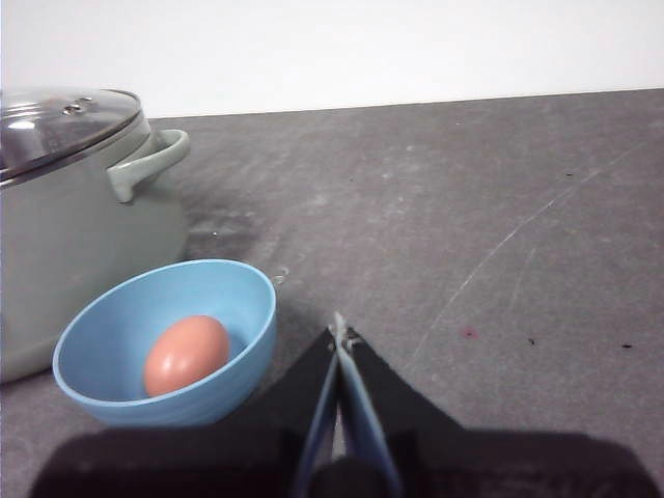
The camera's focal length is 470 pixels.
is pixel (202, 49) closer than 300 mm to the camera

no

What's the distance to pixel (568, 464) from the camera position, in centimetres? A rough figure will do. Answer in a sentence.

The depth of pixel (568, 464) is 5 cm.

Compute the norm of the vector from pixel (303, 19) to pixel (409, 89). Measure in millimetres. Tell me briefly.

Straight-line distance, pixel (303, 19) to pixel (409, 89): 194 mm.

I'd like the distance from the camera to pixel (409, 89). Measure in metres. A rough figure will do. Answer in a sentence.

The distance from the camera to pixel (409, 89) is 0.74 m.

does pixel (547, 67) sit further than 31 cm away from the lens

yes

